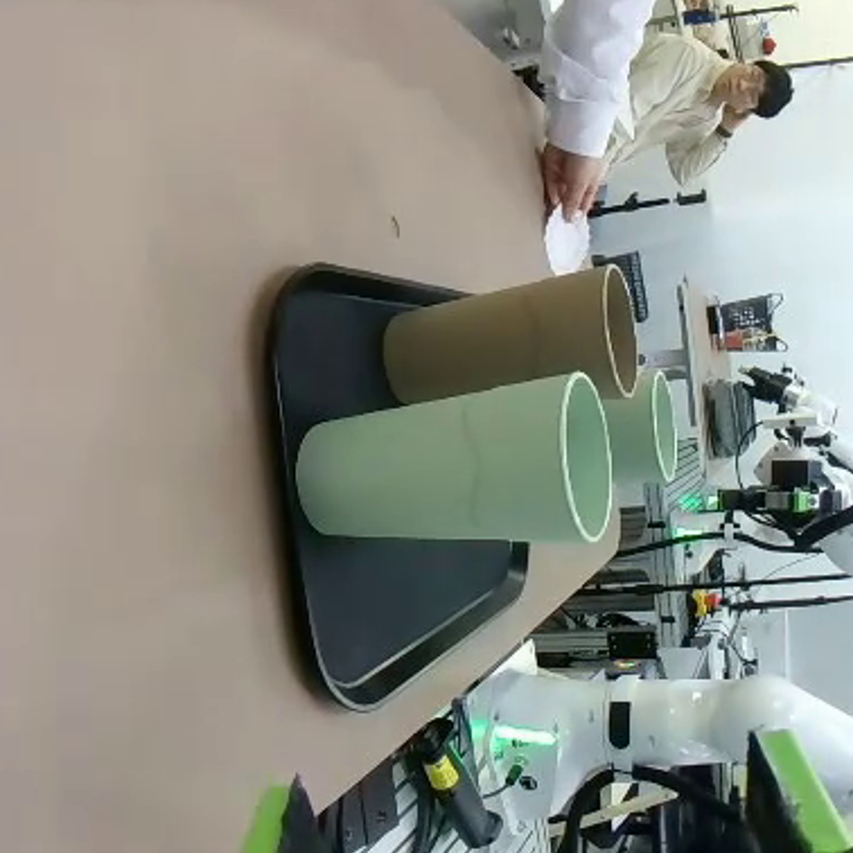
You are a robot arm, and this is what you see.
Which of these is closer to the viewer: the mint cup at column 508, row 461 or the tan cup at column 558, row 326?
The mint cup
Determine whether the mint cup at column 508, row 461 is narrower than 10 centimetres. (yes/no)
Yes
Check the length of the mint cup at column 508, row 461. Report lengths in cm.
17.2 centimetres
